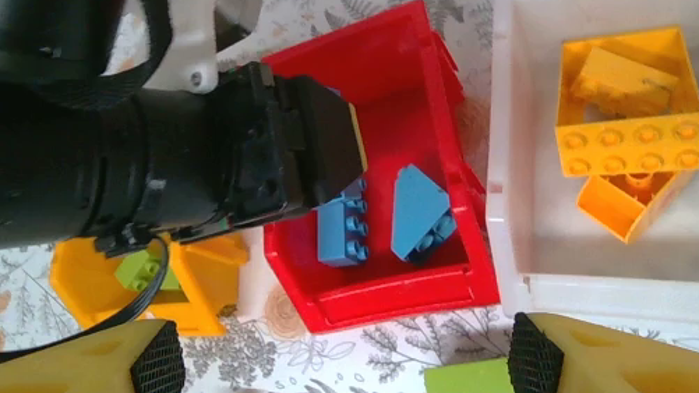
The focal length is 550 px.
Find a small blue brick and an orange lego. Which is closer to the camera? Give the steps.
Small blue brick: pixel (423, 218), depth ≈ 32.6 cm
Orange lego: pixel (662, 142), depth ≈ 25.0 cm
Compare the depths: 25.0 < 32.6
Closer to the camera: orange lego
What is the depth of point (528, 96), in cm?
33.0
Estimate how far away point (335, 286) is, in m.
0.35
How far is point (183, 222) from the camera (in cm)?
21.2
